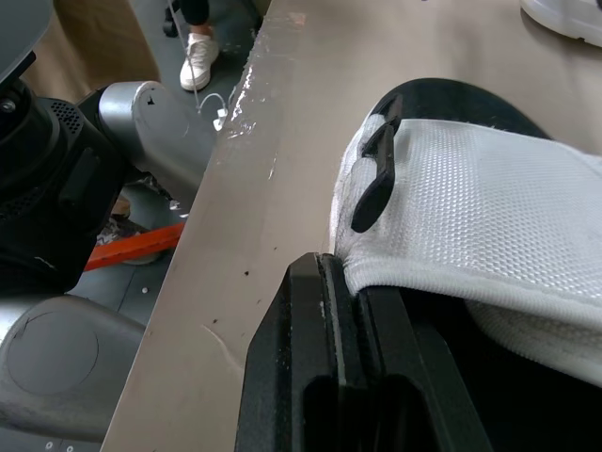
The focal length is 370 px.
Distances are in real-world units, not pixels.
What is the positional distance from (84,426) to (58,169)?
185 mm

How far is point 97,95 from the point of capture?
0.334 m

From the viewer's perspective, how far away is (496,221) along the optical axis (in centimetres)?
7.8

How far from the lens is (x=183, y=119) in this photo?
371 millimetres

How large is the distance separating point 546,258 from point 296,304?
0.166ft

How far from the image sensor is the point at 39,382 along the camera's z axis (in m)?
0.237

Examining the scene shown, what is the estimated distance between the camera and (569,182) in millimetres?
96

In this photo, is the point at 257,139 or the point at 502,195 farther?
the point at 257,139

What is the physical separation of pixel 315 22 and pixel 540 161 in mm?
182

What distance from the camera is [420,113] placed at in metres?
0.122

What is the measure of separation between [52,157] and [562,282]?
28.8 centimetres

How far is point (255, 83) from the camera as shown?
0.667 ft

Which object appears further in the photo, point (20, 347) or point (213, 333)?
point (20, 347)

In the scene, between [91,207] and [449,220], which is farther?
[91,207]

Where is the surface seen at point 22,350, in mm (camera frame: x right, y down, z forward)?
(-181, 78, 233)

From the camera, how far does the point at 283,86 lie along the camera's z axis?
20.3 cm

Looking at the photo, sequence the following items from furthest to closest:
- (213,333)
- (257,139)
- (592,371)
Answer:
(257,139) → (213,333) → (592,371)

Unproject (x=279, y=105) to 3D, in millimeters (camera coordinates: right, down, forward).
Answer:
(-11, -67, 194)

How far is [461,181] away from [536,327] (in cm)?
3.6

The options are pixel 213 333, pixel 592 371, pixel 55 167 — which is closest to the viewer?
pixel 592 371

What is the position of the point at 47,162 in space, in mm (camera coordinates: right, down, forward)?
(-171, -46, 242)

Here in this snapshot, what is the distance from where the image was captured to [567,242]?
7.5 centimetres

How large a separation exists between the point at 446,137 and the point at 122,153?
1.038 ft
